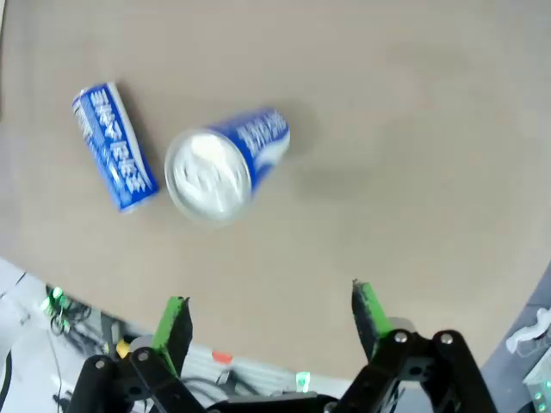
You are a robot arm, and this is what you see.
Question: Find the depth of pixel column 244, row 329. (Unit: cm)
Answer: 38.5 cm.

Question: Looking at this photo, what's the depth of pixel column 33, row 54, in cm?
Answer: 28.4 cm.

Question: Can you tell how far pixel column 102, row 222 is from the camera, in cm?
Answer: 36.5 cm.

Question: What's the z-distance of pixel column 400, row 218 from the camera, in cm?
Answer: 28.5 cm.

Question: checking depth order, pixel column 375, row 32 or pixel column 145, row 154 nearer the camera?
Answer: Pixel column 375, row 32.

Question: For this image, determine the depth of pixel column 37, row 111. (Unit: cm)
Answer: 31.8 cm.

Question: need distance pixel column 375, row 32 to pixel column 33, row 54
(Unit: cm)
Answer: 41.8 cm.

